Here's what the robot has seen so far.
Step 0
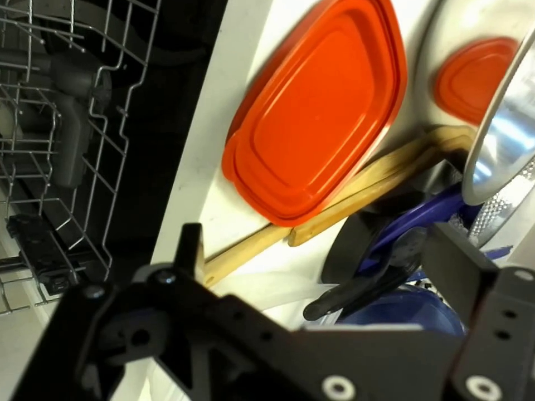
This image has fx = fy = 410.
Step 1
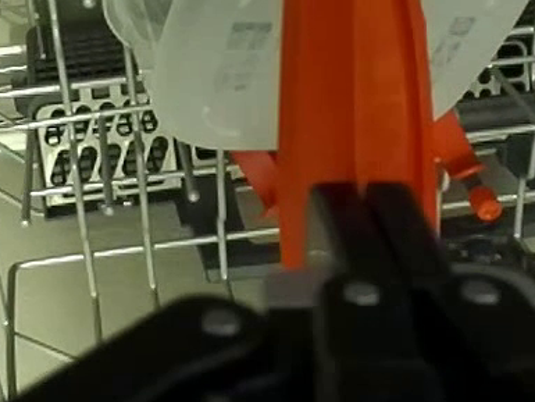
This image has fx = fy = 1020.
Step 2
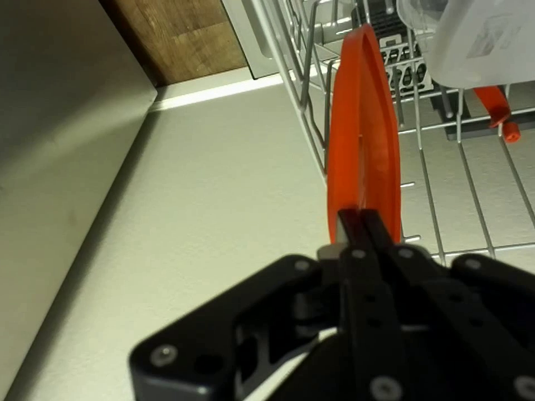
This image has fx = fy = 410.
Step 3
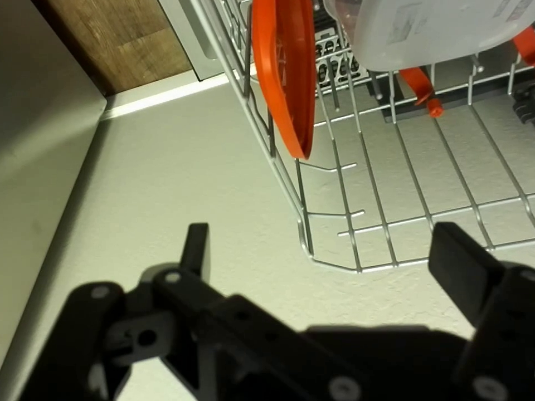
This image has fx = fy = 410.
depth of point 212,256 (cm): 61.3
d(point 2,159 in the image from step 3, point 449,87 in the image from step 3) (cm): 65.7
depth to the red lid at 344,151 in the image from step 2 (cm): 17.6
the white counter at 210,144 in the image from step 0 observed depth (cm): 27.2
